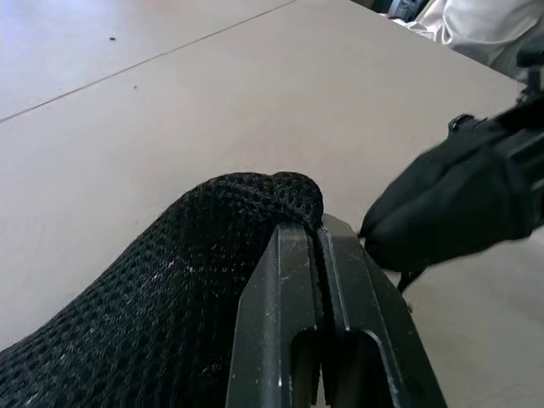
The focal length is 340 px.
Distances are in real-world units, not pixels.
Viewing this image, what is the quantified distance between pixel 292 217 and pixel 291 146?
16.8 centimetres

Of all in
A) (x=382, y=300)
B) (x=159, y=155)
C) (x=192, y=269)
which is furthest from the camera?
(x=159, y=155)

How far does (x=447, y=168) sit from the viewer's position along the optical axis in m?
0.100

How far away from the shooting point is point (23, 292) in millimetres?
145

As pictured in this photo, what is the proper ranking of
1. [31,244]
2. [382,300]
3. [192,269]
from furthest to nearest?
1. [31,244]
2. [192,269]
3. [382,300]

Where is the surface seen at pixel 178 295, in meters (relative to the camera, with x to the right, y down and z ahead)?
(-0.028, 0.027, 0.100)

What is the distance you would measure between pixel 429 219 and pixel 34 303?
0.159 m

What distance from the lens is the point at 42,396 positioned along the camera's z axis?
0.091 meters

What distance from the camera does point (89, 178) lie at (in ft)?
0.634

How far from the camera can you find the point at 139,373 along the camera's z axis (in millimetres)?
88

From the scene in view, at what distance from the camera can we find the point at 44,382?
95 millimetres

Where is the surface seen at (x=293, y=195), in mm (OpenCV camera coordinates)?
(6, -3, 97)

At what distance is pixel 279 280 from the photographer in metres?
0.065

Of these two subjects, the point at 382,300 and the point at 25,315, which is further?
the point at 25,315

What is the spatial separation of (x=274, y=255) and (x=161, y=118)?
0.655 ft

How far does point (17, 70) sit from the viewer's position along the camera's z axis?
236 mm

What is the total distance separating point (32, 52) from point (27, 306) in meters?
0.210

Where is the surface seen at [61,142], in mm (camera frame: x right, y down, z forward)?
(-130, -39, 205)

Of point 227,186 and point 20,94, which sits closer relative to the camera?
point 227,186

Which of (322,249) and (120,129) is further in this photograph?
(120,129)

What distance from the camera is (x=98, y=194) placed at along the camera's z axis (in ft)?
0.616

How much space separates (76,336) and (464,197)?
12.4 cm
